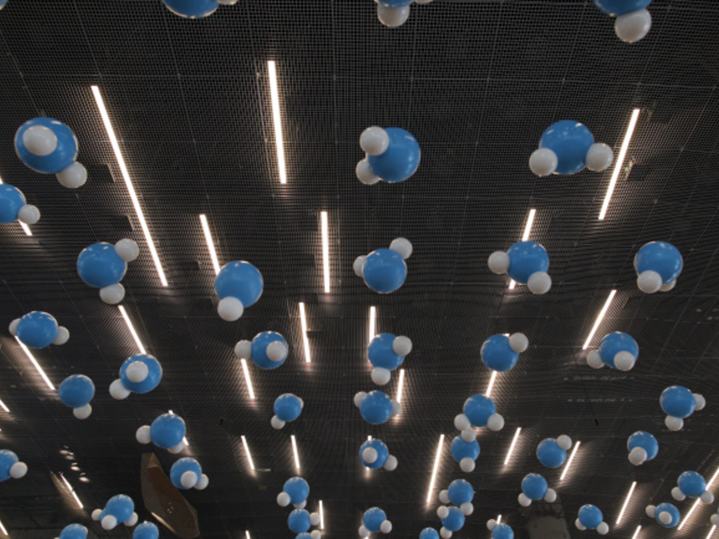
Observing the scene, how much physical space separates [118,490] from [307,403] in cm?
453

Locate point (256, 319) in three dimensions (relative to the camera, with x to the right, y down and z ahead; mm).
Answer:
(-1295, 629, 6390)

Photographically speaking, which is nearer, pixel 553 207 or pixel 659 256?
pixel 659 256

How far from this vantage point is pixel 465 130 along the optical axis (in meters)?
4.70

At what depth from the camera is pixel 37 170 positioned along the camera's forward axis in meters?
3.57

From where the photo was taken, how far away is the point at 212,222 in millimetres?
5373

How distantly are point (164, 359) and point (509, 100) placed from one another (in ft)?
17.8

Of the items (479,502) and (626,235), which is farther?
(479,502)

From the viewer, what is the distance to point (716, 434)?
817 cm

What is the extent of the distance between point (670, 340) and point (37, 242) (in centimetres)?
785

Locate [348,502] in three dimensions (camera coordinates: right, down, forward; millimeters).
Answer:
(-200, 4387, 9550)

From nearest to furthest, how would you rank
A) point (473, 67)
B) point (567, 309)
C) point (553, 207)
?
point (473, 67), point (553, 207), point (567, 309)

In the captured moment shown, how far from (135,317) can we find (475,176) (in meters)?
4.41

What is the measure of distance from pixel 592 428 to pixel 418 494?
11.0 ft

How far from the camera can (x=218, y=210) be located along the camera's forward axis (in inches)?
208

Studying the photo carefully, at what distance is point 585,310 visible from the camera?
6.36 meters

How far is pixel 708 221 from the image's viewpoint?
542 cm

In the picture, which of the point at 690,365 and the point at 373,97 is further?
the point at 690,365

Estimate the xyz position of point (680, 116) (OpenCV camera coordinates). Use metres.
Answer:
(2.93, -1.40, 4.59)

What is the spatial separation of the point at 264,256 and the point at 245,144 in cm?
138

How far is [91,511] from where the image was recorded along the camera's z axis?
9855 millimetres

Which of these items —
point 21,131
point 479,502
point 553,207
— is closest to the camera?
point 21,131

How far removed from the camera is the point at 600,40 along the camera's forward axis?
4127mm
